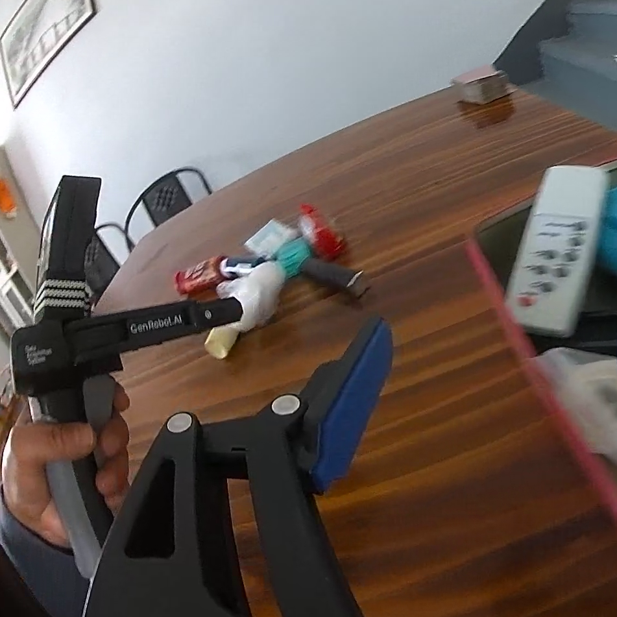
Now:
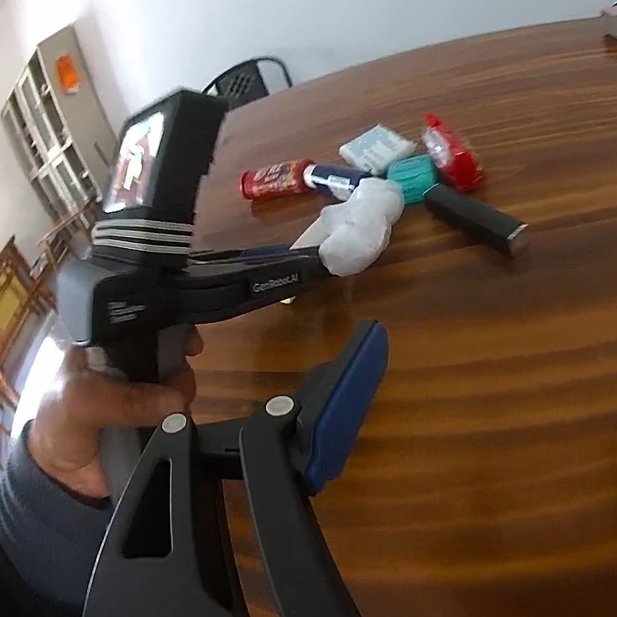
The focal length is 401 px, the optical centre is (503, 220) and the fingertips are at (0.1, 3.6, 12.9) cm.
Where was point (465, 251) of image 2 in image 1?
[327, 300]
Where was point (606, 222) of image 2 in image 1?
[426, 258]
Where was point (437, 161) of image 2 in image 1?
[308, 241]
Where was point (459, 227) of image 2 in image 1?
[323, 285]
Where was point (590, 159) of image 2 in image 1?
[421, 214]
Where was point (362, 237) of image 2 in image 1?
[256, 301]
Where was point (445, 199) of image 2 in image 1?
[313, 267]
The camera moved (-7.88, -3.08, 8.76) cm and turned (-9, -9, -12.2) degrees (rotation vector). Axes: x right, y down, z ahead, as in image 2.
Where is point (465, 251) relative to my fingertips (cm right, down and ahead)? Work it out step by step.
Same point in image 1: (327, 300)
Lens distortion: too large to triangulate
Depth by eye ~ 25.2 cm
Right of the camera = (x - centre x) * depth / focal length = (465 - 503) * 25.2 / 401 = -2.4 cm
Down from the camera = (y - centre y) * depth / focal length = (251 - 220) * 25.2 / 401 = 1.9 cm
From the fingertips = (right, down, depth) - fingertips = (-2.4, 1.9, 25.2) - (0.1, 3.6, 12.9) = (-2.5, -1.7, 12.3) cm
Would the fingertips close on that exact spot? no
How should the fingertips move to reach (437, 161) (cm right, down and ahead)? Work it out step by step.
Same point in image 1: (308, 241)
Lens distortion: too large to triangulate
Depth by eye ~ 30.7 cm
Right of the camera ~ -5.2 cm
Down from the camera ~ -4.6 cm
From the fingertips = (right, down, depth) - fingertips = (-5.2, -4.6, 30.7) - (0.1, 3.6, 12.9) = (-5.3, -8.2, 17.8) cm
Would the fingertips close on that exact spot? no
